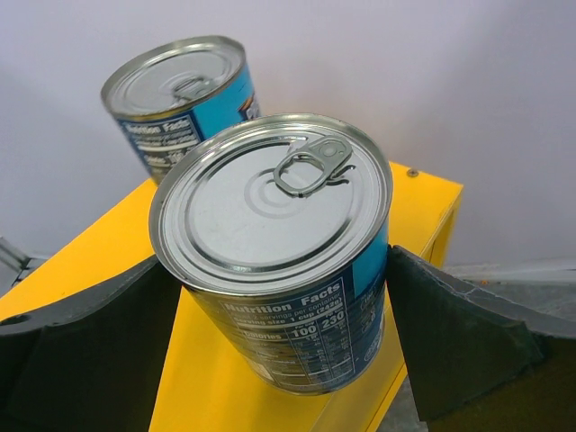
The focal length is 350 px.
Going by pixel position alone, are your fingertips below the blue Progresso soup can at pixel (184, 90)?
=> yes
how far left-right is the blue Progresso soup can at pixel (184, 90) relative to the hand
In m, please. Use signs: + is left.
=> 0.053
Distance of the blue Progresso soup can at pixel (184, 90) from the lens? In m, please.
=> 0.187
